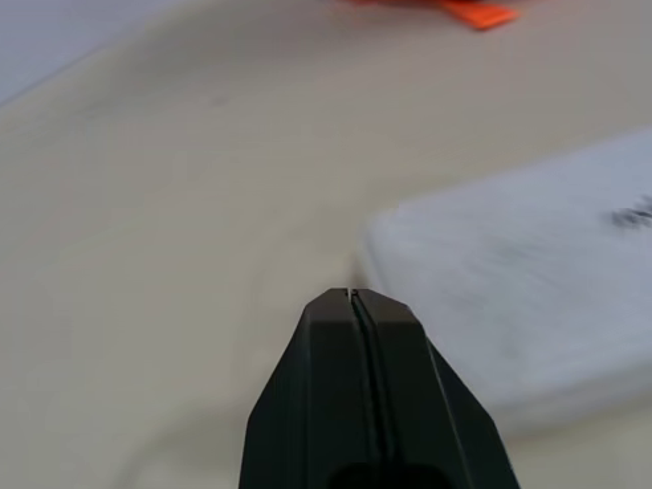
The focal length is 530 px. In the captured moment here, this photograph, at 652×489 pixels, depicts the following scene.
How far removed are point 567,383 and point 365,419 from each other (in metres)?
0.091

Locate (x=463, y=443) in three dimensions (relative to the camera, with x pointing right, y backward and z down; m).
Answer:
(0.016, -0.061, 0.024)

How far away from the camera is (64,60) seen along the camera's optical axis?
1.624ft

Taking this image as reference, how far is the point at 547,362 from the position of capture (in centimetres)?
13.3

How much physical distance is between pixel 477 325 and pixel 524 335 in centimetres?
1.2

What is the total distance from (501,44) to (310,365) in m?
0.318

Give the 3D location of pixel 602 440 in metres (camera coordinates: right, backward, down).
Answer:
(0.068, -0.127, 0.048)

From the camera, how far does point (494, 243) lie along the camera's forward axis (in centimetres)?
16.3

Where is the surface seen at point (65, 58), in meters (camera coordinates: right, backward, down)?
(-0.247, -0.495, -0.176)

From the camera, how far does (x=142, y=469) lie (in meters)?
0.163

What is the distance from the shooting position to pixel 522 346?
0.450 feet

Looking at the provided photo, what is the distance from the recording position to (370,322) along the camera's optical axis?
0.252ft

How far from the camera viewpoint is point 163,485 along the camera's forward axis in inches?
6.19

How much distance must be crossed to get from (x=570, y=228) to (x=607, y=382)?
0.162 feet

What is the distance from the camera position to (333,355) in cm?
7.0

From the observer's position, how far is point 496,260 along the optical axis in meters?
0.158
